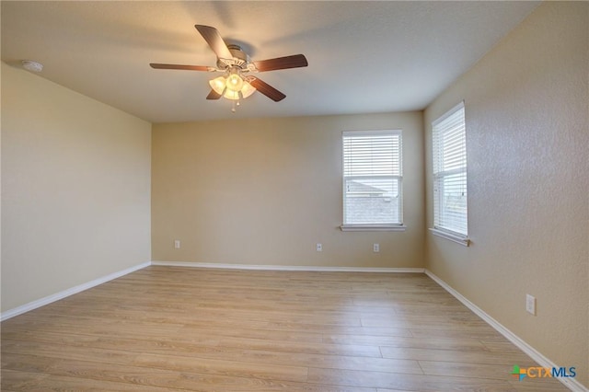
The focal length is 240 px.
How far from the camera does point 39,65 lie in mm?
2211

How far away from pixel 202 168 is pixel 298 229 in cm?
186

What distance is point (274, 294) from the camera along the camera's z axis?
2816mm

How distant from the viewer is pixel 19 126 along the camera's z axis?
7.63 ft

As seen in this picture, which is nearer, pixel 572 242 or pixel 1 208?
pixel 572 242

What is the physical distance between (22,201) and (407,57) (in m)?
3.92

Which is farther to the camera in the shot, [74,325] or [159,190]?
[159,190]

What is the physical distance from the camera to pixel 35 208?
2469mm

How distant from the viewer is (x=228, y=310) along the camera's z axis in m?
2.43

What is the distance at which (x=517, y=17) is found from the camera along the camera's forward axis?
1663mm

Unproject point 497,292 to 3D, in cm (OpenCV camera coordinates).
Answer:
(173, 82, 203)

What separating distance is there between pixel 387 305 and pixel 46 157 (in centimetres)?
395

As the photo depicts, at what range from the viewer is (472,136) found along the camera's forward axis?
7.71 ft

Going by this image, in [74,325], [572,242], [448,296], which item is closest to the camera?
[572,242]

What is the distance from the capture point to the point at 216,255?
389 centimetres

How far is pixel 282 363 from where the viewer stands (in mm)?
1653

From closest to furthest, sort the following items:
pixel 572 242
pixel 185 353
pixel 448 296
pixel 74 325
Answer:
1. pixel 572 242
2. pixel 185 353
3. pixel 74 325
4. pixel 448 296

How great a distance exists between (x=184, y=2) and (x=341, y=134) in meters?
2.58

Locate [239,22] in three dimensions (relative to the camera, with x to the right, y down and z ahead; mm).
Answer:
(-389, -1233, 1695)

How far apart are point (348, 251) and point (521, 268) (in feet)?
6.82

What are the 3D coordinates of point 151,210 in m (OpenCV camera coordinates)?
(-2.43, 0.24, 4.05)

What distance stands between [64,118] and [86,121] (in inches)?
9.8

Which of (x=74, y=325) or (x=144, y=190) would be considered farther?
(x=144, y=190)
